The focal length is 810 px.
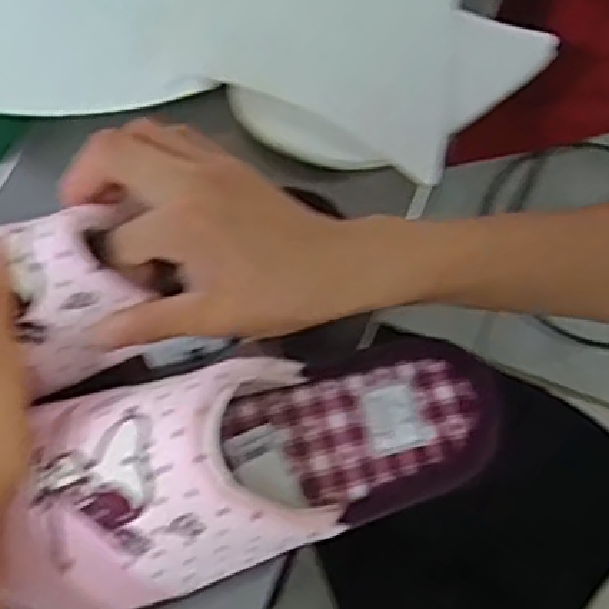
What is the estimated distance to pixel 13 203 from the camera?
1.596 ft

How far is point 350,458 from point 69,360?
0.473 feet

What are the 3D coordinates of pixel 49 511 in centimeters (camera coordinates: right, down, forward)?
(-10.8, 8.7, 35.3)

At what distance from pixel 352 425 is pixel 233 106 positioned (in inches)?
8.04

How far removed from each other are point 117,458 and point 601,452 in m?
0.373

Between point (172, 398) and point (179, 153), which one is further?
point (179, 153)

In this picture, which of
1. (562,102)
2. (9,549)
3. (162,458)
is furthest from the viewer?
(562,102)

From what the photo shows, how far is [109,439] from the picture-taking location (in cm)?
35.1

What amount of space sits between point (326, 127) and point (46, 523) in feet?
0.849

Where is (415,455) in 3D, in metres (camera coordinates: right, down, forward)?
(0.052, 0.070, 0.379)

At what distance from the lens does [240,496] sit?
327 millimetres

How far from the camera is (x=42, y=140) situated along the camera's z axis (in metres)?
0.489

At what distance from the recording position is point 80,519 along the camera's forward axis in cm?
34.9

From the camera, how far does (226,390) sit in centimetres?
34.9

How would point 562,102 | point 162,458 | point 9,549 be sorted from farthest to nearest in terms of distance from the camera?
point 562,102 → point 9,549 → point 162,458

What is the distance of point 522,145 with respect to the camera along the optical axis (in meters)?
0.890

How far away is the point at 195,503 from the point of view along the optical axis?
325mm

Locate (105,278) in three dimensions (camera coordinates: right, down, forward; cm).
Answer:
(-9.0, -1.2, 37.2)

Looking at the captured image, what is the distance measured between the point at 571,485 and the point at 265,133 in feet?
1.047

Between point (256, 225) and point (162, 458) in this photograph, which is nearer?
point (162, 458)

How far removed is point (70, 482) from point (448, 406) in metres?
0.172

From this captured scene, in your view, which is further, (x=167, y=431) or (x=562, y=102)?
(x=562, y=102)

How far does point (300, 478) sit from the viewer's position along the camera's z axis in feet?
1.246
